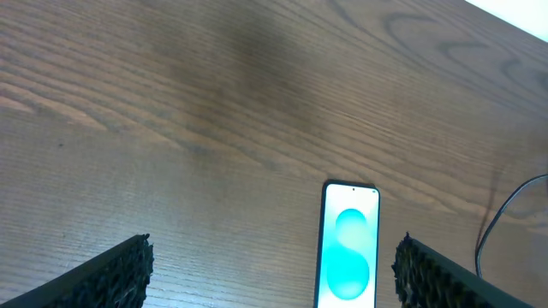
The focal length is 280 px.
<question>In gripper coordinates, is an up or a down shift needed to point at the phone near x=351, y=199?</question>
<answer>Down.</answer>
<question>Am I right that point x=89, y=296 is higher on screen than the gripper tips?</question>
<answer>No.</answer>
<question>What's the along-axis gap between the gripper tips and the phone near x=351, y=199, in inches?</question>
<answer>8.0 inches.</answer>
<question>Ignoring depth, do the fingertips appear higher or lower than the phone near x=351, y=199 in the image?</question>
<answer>Lower.</answer>
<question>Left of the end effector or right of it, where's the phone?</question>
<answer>Right.</answer>
